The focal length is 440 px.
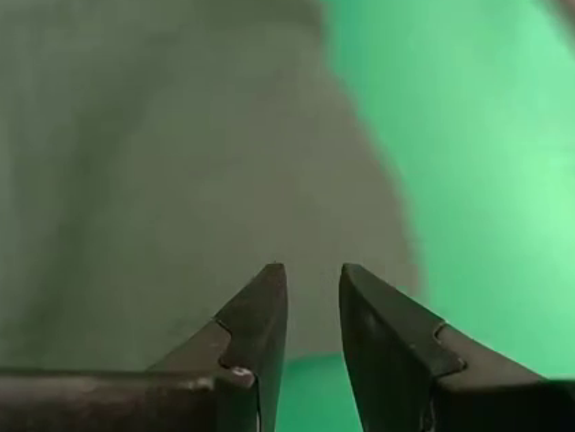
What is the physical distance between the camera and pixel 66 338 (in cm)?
15.3

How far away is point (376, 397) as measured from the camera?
7.9cm

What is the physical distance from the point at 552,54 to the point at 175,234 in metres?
0.245

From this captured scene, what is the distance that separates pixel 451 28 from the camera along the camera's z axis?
0.272m

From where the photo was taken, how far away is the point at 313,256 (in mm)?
194

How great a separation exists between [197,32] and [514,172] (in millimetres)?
177

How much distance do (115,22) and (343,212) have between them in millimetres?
141

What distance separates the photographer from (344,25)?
0.266m

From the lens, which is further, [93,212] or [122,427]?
[93,212]

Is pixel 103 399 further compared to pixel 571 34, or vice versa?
pixel 571 34

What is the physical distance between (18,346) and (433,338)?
0.142 metres

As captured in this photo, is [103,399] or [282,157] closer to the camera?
[103,399]

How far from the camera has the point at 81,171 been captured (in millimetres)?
174

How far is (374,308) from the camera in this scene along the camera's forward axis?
80 mm

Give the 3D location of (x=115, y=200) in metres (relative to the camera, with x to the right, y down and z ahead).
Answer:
(-0.070, -0.006, 0.175)

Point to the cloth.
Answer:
[131,149]

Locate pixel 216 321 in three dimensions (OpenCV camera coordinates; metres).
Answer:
(-0.012, 0.017, 0.073)

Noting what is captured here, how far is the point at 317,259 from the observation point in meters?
0.195
